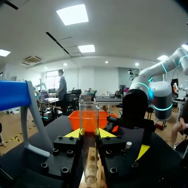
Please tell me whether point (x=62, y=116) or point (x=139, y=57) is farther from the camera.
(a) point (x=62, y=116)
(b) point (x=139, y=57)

(b) point (x=139, y=57)

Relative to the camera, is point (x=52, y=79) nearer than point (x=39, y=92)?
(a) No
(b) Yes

(a) No

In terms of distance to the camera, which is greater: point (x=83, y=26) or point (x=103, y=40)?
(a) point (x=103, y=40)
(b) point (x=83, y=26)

(a) point (x=103, y=40)

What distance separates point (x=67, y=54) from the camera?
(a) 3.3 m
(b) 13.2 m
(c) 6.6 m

(a) 3.3 m

